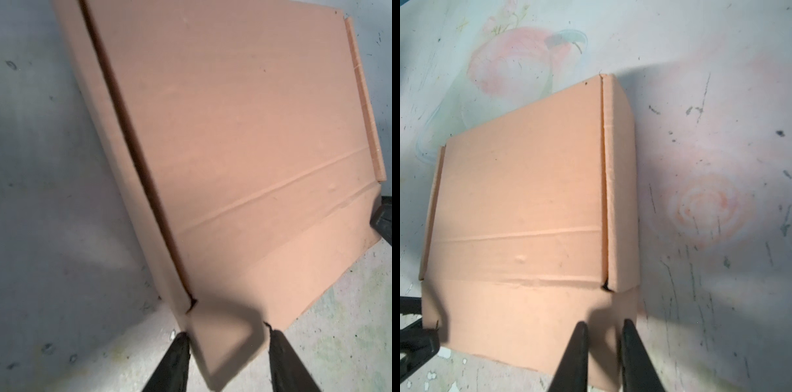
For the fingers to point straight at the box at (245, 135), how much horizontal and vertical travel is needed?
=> right by 0.9 cm, up by 7.3 cm
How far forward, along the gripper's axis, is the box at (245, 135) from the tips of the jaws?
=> 3.5 cm
